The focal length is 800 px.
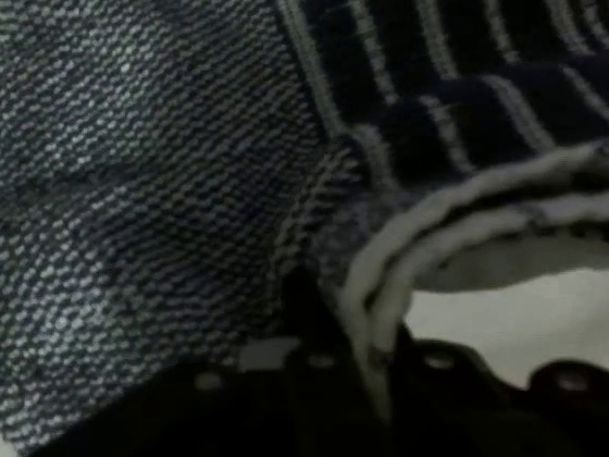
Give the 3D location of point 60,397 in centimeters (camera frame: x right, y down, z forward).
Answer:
(-5.7, 3.9, 17.9)

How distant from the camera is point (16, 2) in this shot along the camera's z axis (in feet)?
0.625

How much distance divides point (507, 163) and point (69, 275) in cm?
9.7

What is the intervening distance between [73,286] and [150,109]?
48 millimetres

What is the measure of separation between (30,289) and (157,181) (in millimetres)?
39

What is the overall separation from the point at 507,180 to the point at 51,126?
0.105 m

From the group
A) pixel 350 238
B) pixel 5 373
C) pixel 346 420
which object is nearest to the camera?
pixel 346 420

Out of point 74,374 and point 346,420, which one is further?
point 74,374

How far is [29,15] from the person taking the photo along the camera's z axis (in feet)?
0.627

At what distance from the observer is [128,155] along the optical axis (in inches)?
7.42

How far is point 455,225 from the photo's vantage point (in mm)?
160

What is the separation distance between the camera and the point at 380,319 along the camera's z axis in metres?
0.146

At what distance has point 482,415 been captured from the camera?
10.9cm

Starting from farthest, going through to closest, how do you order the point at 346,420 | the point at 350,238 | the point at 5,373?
the point at 5,373 → the point at 350,238 → the point at 346,420

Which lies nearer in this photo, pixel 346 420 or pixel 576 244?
pixel 346 420

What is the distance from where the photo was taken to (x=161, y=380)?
0.389 feet

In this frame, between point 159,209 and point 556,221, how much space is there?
8.5cm

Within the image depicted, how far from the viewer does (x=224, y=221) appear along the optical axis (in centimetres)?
18.6

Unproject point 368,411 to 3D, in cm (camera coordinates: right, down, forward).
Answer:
(0.8, 2.4, 10.8)

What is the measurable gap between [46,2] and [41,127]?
0.104ft

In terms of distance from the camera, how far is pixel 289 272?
6.94 inches

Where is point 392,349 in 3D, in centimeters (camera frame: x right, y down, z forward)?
(1.5, 2.1, 14.0)

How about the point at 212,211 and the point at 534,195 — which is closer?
the point at 534,195
